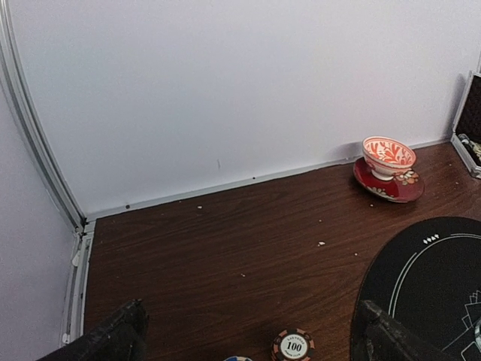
the chip near 293,345 vert. offset from the gripper's centerline, wrist cam: 0.14 meters down
gripper advance to level with the chip near 293,345: 0.07 meters
the chip near 293,345 lateral offset from the gripper axis: 0.04 meters right
